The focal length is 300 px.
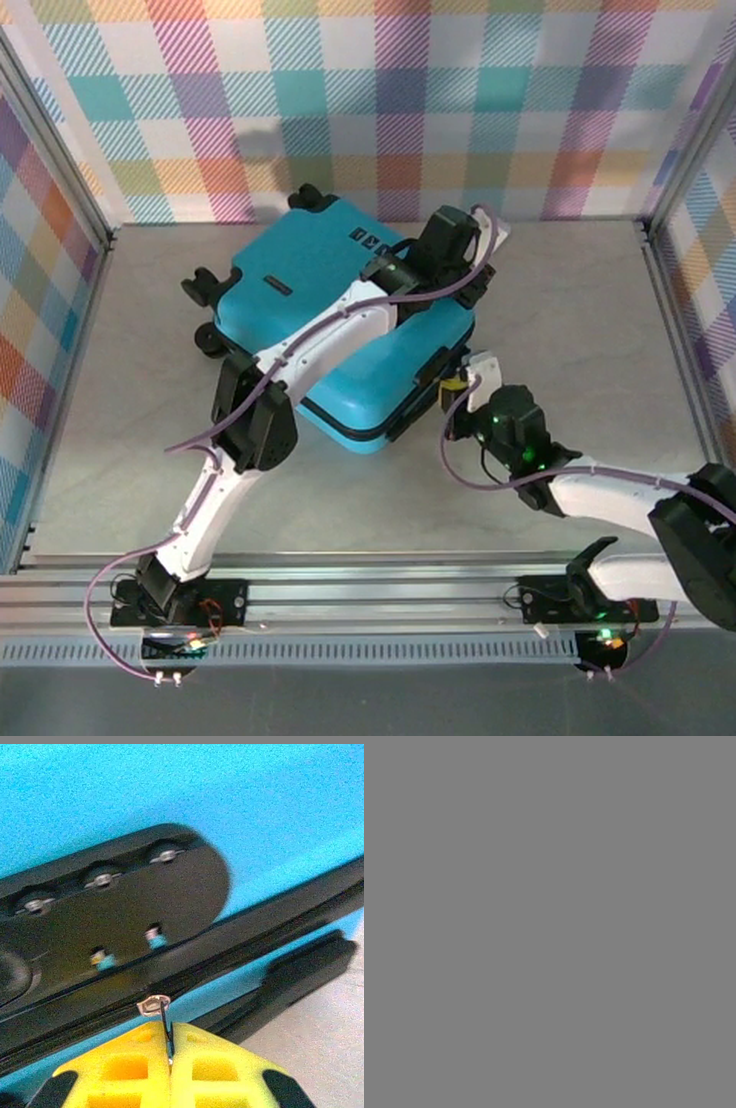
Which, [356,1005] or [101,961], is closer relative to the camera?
[101,961]

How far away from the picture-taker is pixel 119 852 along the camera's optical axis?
3.00 inches

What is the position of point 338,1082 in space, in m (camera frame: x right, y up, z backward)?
(0.090, -0.091, -0.176)

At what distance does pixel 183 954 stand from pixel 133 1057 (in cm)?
4.3

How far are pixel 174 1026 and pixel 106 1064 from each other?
0.077ft

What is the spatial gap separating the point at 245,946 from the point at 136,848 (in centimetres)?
6.2

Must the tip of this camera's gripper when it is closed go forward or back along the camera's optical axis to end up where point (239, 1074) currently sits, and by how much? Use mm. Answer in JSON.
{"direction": "back", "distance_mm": 27}

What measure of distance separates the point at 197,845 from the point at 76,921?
40 mm

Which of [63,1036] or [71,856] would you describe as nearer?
[71,856]

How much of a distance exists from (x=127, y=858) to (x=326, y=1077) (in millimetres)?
177

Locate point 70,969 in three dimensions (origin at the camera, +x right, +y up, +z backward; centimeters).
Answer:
(-3.2, -1.3, -8.4)

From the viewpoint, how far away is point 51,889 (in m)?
0.073

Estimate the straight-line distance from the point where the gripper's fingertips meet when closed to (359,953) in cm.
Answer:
19.8

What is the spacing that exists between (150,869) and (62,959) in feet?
0.114

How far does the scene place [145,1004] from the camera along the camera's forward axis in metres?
0.104

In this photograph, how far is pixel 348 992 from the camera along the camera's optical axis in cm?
21.3

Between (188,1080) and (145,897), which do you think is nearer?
(188,1080)

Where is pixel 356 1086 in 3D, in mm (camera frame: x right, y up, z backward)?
(99, -92, -174)

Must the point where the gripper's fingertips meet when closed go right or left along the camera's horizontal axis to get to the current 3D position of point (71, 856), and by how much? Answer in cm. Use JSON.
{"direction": "left", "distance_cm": 2.4}

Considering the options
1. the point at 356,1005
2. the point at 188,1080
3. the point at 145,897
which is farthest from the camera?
the point at 356,1005

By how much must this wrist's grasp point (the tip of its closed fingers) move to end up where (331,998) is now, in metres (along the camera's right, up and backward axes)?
(0.107, -0.015, -0.119)

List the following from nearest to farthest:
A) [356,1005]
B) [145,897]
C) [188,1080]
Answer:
[188,1080]
[145,897]
[356,1005]

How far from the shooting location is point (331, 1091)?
17.4 centimetres

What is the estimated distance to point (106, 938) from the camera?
0.278 feet

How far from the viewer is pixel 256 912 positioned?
114mm

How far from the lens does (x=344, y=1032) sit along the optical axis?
0.195 m

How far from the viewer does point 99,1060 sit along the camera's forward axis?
0.223 ft
